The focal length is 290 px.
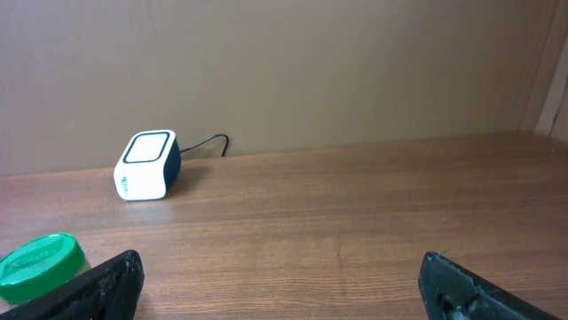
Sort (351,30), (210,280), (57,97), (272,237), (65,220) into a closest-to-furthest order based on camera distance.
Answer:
(210,280) → (272,237) → (65,220) → (351,30) → (57,97)

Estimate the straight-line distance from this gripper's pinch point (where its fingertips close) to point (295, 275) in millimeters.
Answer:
250

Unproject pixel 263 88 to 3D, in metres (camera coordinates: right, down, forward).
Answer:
(-0.037, -0.143, 0.584)

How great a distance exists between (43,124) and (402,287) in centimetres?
74.6

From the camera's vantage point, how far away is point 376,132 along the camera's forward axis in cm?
62.4

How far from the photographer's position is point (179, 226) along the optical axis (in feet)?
1.394

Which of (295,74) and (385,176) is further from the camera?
(295,74)

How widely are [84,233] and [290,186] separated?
1.073ft

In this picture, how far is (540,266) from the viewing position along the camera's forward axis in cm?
30.7

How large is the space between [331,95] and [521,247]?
0.390m

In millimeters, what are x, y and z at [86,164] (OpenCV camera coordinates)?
(-448, 11, 656)

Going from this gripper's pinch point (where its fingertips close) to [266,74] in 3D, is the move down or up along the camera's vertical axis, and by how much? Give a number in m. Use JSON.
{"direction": "up", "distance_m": 0.203}

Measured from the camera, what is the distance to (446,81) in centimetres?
57.8

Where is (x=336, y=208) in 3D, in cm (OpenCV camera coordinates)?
(8.3, 7.4, 43.2)

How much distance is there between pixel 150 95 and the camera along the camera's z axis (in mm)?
591

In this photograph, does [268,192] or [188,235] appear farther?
[268,192]

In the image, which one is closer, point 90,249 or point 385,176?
point 90,249

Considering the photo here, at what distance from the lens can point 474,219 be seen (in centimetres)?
38.2

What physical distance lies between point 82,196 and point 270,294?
43.4 cm

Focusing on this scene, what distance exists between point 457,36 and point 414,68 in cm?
9.3

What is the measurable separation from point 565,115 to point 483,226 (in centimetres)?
39.9

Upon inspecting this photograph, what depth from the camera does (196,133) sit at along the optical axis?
2.053ft

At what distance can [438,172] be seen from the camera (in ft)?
1.629

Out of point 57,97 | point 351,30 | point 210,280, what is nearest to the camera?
point 210,280

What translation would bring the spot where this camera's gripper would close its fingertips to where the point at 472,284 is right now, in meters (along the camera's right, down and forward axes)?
(0.047, -0.004, -0.025)

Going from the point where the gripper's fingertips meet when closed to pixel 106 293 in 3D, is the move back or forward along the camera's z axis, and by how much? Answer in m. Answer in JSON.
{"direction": "back", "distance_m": 0.019}

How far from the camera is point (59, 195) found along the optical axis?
1.795ft
